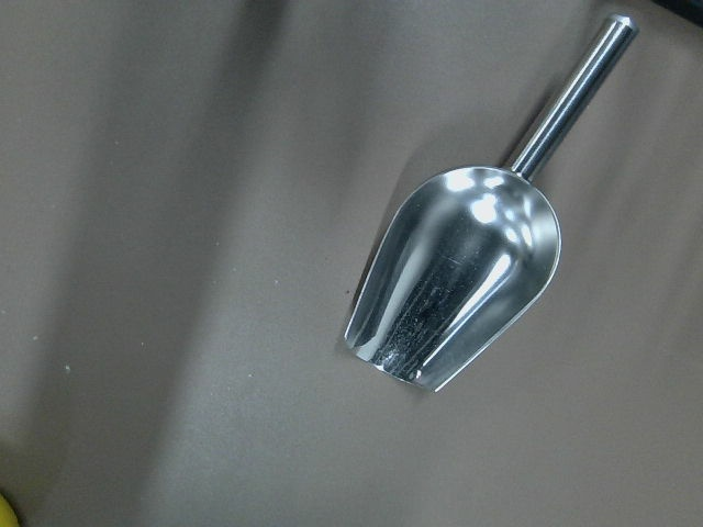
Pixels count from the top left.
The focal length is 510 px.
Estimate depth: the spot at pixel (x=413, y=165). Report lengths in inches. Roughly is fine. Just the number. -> 13
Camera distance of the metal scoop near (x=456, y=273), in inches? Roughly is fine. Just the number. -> 12
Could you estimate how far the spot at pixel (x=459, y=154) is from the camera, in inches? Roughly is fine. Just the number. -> 13
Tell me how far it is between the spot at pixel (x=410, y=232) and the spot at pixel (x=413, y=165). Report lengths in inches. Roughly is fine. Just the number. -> 2
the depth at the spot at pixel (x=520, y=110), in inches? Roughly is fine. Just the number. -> 13
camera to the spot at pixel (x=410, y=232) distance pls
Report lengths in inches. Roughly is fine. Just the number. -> 12
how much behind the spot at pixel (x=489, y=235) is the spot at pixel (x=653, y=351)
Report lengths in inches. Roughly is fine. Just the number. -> 2
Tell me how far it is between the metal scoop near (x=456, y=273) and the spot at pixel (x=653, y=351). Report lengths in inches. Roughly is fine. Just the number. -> 6
